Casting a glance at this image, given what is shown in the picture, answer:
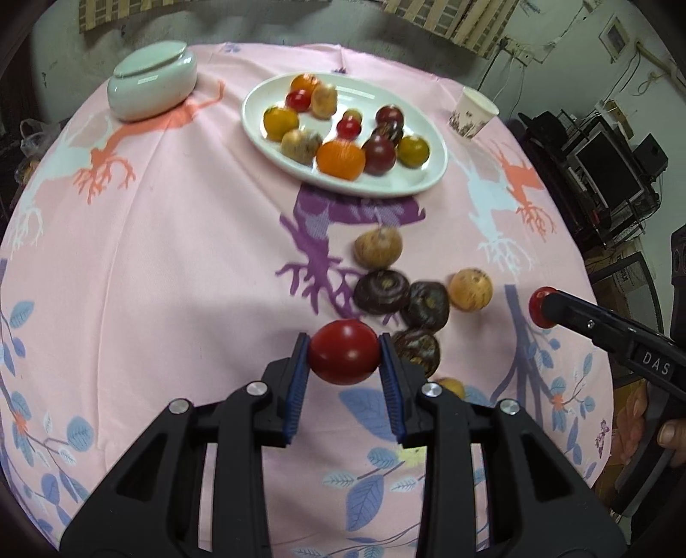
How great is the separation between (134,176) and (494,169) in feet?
1.678

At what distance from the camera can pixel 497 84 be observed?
2.745ft

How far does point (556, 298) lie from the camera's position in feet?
0.428

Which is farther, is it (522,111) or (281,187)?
(522,111)

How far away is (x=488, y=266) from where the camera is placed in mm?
275

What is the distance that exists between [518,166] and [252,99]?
1.558 ft

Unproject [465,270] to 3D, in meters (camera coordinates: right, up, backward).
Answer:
(0.117, 0.002, -0.232)

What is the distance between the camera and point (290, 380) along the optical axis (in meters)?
0.086

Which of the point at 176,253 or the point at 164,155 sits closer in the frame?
the point at 176,253

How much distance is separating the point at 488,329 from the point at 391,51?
106.1cm

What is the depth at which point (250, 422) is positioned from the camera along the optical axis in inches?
2.48

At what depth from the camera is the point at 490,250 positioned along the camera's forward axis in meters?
0.288

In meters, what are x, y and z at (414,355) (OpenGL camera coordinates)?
(0.053, -0.060, -0.183)

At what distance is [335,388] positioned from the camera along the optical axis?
0.181 m

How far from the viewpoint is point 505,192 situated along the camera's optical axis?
34.8cm

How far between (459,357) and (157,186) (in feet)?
1.089

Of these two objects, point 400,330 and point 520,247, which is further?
point 520,247
